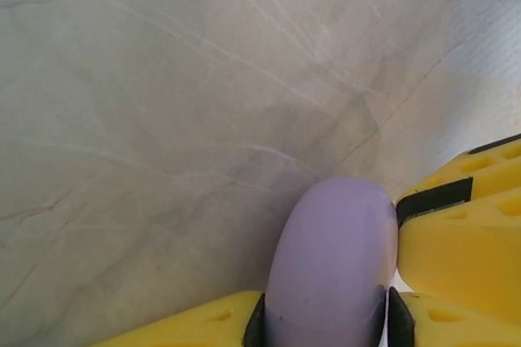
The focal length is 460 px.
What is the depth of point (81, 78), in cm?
6.0
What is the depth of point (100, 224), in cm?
6.7
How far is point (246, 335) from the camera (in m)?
0.07
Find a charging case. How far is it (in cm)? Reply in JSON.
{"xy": [333, 258], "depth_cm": 8.5}
